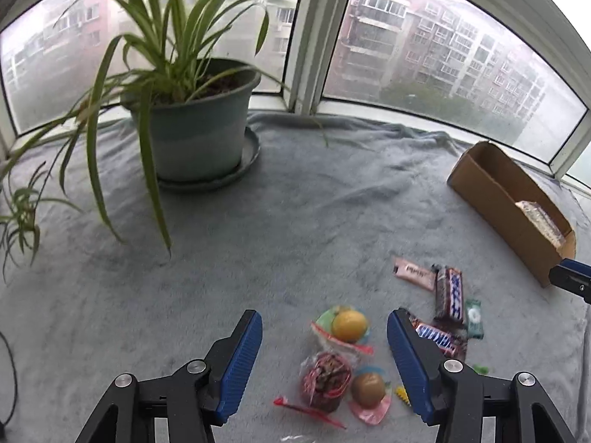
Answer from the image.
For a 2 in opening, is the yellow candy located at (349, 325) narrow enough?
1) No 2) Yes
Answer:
2) Yes
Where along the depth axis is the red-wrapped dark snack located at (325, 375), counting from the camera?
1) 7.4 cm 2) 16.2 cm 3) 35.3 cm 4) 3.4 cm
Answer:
2) 16.2 cm
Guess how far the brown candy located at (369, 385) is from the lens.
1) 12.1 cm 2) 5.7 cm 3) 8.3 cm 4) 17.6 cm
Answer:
4) 17.6 cm
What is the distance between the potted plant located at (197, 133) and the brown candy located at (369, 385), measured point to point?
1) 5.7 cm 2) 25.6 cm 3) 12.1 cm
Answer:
2) 25.6 cm
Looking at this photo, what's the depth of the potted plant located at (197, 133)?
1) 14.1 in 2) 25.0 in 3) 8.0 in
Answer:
3) 8.0 in
